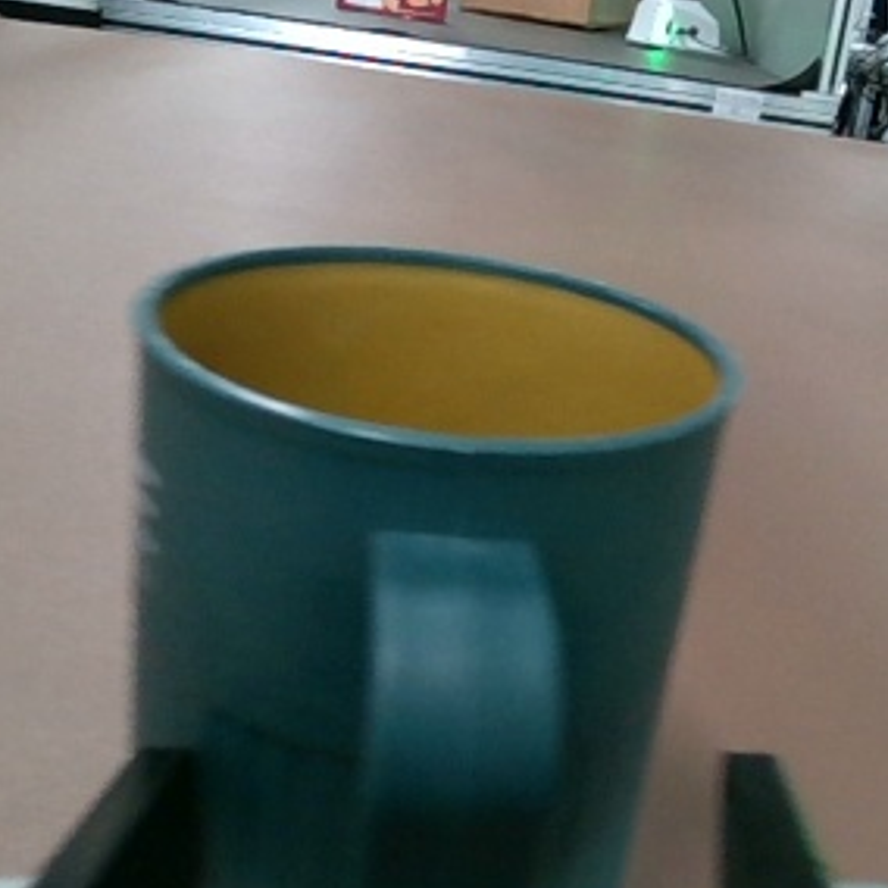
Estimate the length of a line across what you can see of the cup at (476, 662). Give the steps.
Actual span ≈ 6.5 cm
Endpoints: (136, 659), (667, 664)
Span in pixels = √((667 − 136)² + (664 − 659)²) = 531 px
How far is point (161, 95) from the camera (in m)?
0.960
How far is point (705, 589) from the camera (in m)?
0.299
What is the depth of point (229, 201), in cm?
63.1
